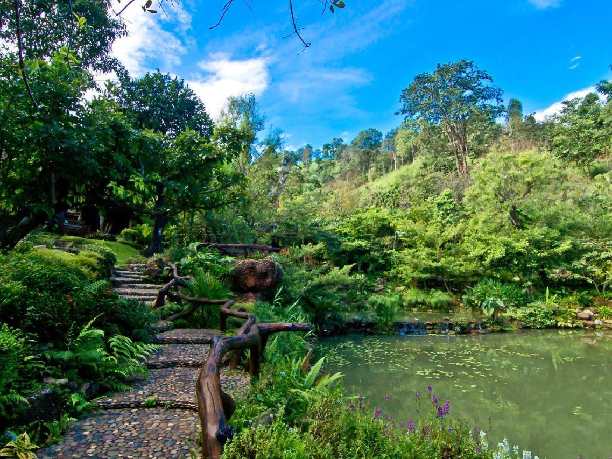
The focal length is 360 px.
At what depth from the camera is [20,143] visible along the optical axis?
12.8 ft

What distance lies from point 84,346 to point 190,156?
10.4 ft

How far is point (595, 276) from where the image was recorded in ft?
40.3

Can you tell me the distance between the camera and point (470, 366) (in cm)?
705

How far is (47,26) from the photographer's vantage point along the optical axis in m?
10.6

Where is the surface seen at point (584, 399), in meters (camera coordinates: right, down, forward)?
(4.29, 2.61, 5.47)

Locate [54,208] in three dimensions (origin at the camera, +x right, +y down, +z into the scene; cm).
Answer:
(-304, -25, 449)

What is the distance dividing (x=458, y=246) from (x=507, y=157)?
4107mm

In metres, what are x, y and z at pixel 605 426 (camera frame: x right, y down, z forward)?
(3.85, 2.53, 4.55)

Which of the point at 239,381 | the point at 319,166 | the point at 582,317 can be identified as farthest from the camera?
the point at 319,166

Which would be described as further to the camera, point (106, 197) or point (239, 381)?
point (106, 197)

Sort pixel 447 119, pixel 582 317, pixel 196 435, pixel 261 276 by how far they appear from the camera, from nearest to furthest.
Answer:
pixel 196 435 → pixel 261 276 → pixel 582 317 → pixel 447 119

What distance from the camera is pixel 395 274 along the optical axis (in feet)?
49.1

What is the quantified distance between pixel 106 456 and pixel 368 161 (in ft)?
131

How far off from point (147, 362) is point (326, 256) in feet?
38.7

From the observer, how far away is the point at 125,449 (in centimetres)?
233

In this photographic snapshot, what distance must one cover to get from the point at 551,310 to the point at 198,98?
63.8 feet

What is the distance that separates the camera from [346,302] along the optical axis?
11.3 metres

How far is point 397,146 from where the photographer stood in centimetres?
3444

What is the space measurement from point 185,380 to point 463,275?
1208cm

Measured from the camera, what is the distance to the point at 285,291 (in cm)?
828

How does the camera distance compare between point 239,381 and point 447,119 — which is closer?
point 239,381
